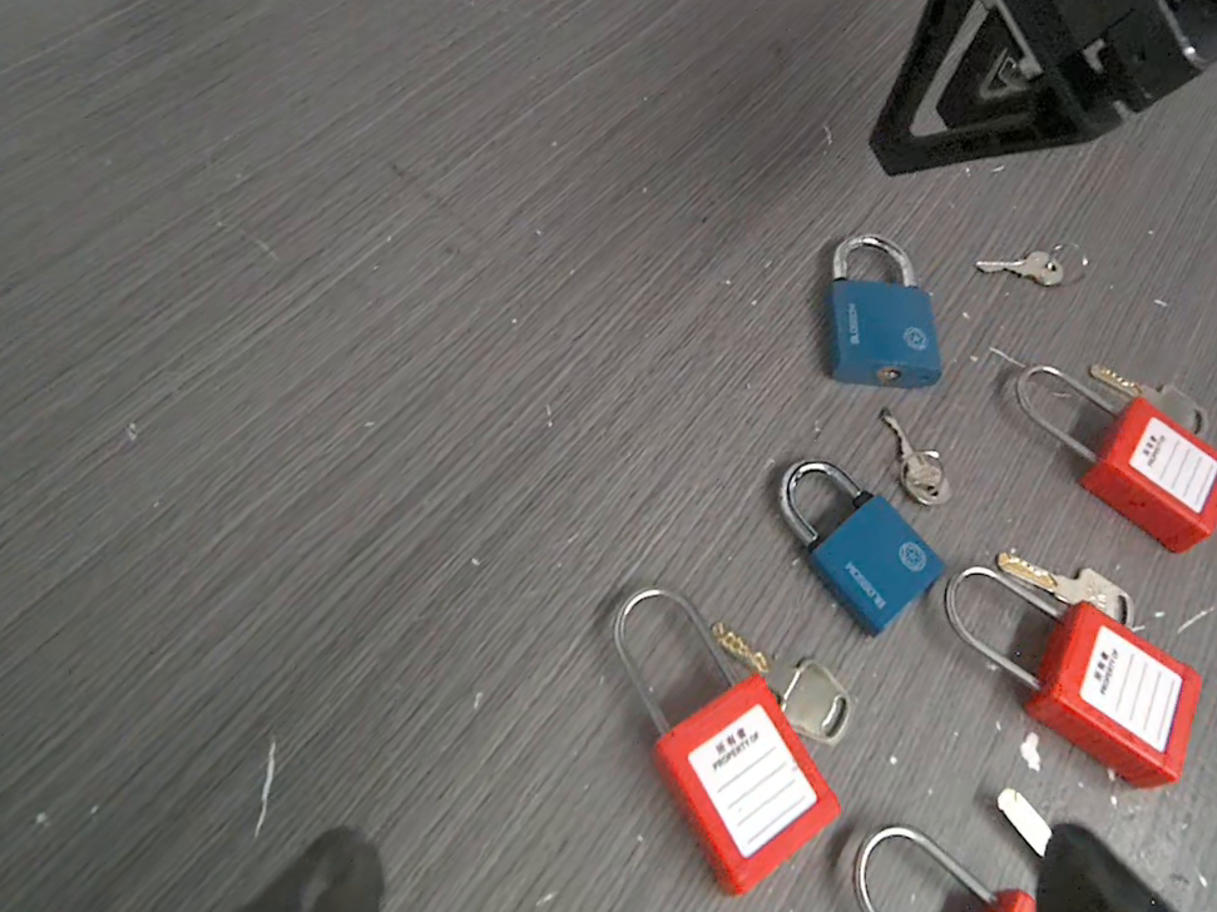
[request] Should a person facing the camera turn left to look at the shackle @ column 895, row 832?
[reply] yes
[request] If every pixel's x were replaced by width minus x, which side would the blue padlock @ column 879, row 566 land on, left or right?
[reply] left
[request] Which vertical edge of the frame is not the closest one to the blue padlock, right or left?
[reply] left
